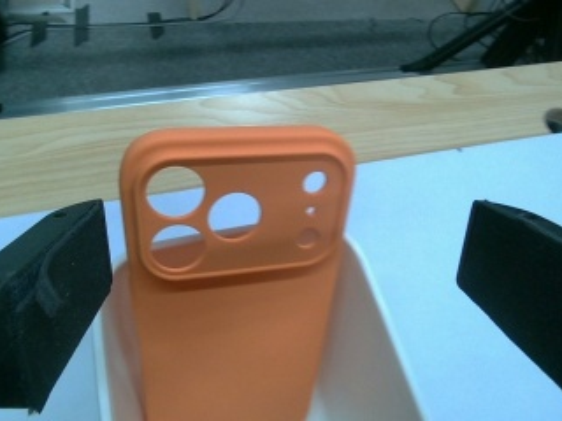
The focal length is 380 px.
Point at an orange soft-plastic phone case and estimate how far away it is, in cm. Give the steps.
Location: (229, 302)
Edge pixels: (128, 261), (334, 285)
Size in the image = sqrt((334 - 128)^2 + (285 - 261)^2) = 207 px
Real size ≈ 7.5 cm
Distance from the camera = focal length * real size / size in the image = 380 * 7.5 / 207 = 13.8 cm
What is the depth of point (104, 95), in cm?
123.5
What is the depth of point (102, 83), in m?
1.26
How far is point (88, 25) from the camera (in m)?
1.40
